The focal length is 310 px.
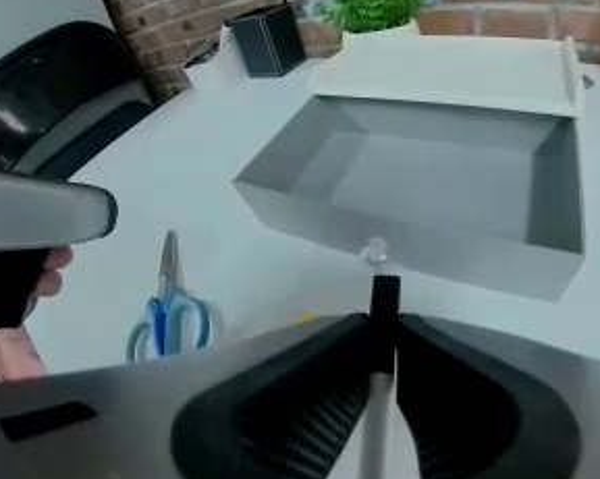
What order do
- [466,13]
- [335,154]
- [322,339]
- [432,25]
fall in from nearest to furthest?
[322,339] → [335,154] → [466,13] → [432,25]

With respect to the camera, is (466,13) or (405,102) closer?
(405,102)

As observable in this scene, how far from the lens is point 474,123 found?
22.2 centimetres

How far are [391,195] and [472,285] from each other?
0.328 feet

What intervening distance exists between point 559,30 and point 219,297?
1.785 feet

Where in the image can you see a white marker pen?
(370, 471)

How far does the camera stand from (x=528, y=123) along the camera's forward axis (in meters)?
0.19

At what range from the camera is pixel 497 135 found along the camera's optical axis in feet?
0.72

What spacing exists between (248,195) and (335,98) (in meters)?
0.13

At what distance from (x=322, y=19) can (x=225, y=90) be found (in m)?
0.23

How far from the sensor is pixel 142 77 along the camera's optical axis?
2.609 ft

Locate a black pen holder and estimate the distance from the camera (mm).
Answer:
(266, 36), 470 mm

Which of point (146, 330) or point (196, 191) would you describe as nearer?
point (146, 330)

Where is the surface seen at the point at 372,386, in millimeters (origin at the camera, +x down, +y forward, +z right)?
(56, 114, 24)

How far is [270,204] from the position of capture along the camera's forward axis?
23.9 cm

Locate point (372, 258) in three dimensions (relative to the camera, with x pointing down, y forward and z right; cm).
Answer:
(1.3, 19.7, 4.5)

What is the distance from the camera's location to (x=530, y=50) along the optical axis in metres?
0.21

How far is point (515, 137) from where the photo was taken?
21.0cm

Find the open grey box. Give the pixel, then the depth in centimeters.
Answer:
(428, 185), 24.0 centimeters

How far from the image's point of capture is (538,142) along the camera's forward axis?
0.20m
